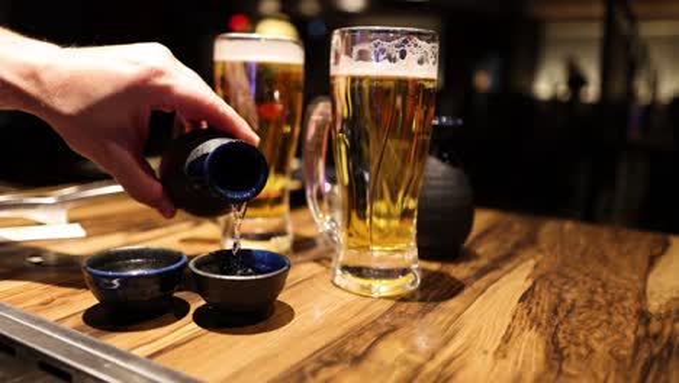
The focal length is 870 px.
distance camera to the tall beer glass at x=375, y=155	24.5 in
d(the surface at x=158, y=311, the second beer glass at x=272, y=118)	8.2 in
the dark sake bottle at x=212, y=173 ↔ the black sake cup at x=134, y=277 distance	3.3 in
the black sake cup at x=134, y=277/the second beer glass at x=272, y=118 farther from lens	the second beer glass
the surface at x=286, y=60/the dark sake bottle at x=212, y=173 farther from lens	the surface at x=286, y=60
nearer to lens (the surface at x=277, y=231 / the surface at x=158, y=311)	the surface at x=158, y=311
